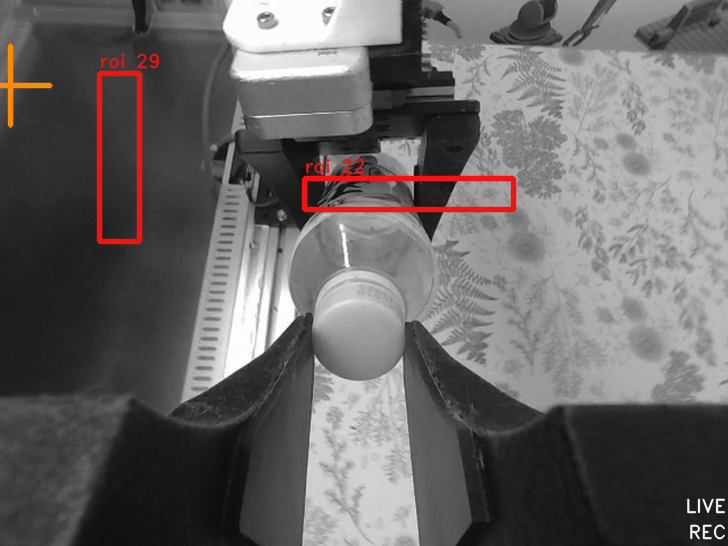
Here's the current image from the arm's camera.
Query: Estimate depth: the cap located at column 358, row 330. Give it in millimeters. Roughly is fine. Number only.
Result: 138
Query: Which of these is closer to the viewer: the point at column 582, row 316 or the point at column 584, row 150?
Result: point at column 582, row 316
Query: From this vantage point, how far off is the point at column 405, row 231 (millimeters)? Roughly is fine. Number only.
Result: 170
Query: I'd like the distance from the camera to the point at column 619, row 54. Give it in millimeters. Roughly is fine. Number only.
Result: 712
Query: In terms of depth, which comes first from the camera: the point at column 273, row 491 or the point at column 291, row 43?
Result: point at column 273, row 491
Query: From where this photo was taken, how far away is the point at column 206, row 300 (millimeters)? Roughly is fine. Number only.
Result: 513
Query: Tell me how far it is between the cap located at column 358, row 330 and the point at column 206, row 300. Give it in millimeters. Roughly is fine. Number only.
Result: 417
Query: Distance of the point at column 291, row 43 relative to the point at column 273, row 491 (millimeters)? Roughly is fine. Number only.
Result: 118
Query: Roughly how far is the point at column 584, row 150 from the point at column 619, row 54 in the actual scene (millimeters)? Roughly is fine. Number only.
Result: 224
